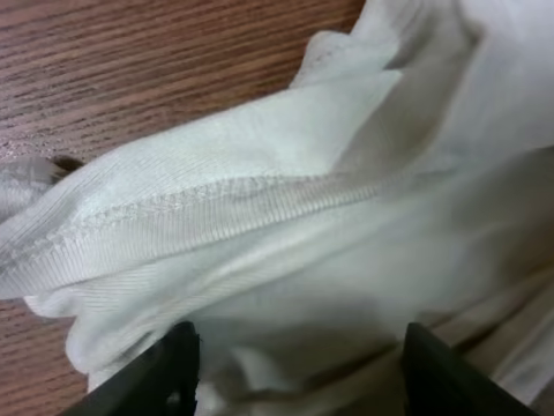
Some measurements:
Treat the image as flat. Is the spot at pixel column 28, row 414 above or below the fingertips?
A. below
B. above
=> A.
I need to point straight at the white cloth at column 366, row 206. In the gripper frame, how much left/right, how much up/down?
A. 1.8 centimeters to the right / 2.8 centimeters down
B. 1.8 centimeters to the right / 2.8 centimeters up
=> B.
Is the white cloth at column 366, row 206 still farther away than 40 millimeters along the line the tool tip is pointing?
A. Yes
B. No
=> B.
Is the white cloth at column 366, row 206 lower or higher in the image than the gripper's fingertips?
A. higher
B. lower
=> A.
